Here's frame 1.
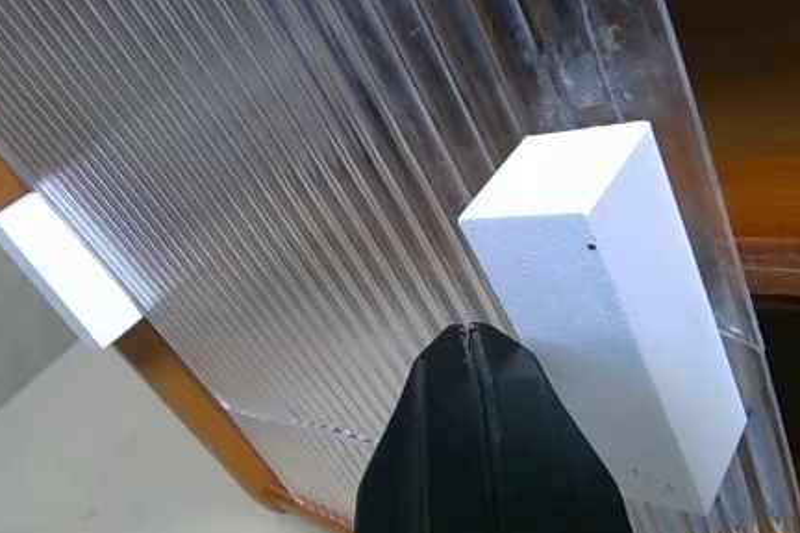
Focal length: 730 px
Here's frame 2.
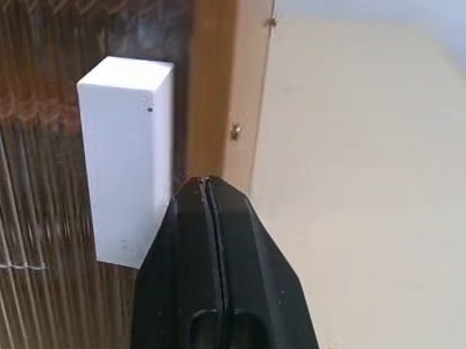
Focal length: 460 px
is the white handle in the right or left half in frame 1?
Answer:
Right
